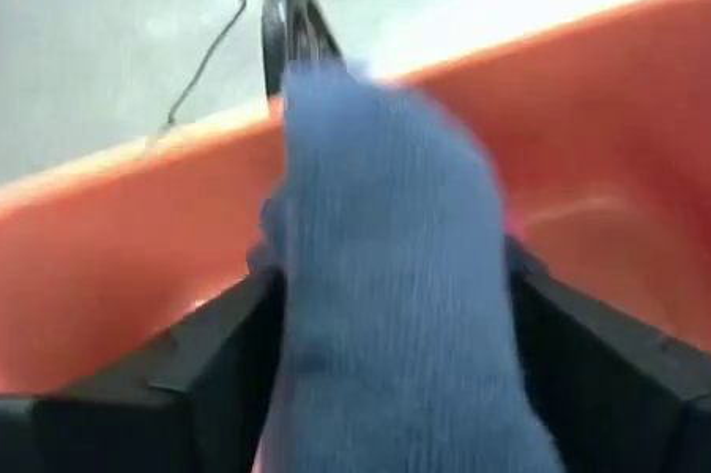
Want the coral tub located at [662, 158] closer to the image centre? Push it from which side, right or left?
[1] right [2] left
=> [1] right
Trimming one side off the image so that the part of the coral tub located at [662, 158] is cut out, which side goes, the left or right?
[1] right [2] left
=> [1] right
